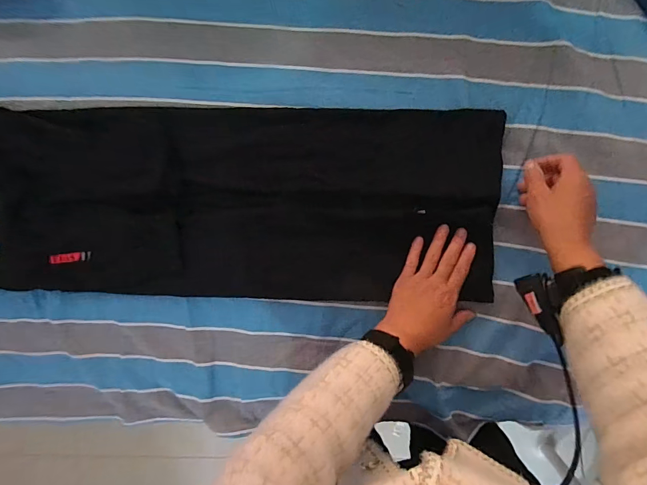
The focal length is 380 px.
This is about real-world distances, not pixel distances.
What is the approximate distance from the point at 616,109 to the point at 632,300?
10.93 inches

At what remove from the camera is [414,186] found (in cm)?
51.5

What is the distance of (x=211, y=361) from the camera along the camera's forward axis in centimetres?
57.5

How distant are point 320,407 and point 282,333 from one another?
0.21 metres

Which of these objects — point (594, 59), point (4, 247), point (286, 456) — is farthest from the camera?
point (4, 247)

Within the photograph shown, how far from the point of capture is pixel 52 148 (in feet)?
1.87

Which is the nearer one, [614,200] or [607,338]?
[607,338]

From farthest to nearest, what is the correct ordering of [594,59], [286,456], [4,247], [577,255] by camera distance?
[4,247] → [594,59] → [577,255] → [286,456]

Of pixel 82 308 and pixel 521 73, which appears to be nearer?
pixel 521 73

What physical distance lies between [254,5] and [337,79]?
0.15m

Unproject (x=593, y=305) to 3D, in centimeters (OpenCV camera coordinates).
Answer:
(26.6, 6.2, 35.3)

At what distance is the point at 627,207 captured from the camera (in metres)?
0.47

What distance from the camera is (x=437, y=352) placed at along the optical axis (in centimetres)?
52.6

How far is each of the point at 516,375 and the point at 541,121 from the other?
0.35m

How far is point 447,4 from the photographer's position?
0.48 meters

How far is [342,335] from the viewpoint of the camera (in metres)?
0.54

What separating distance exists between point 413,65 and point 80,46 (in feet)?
1.51

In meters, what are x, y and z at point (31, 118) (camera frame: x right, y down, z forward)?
(-0.414, -0.177, 0.565)

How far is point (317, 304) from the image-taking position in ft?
1.78

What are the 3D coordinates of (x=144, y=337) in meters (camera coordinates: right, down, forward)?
(-0.268, 0.144, 0.589)

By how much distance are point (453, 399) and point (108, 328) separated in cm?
52.0

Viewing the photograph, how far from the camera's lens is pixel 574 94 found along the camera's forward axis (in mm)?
470
